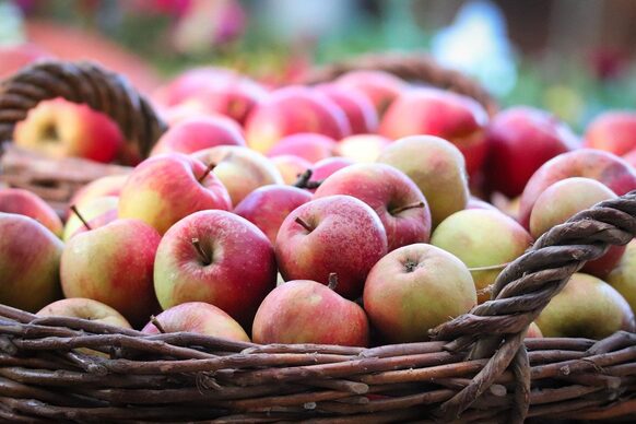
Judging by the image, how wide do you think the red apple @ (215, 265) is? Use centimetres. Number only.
7.3
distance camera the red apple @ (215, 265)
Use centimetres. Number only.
74.2
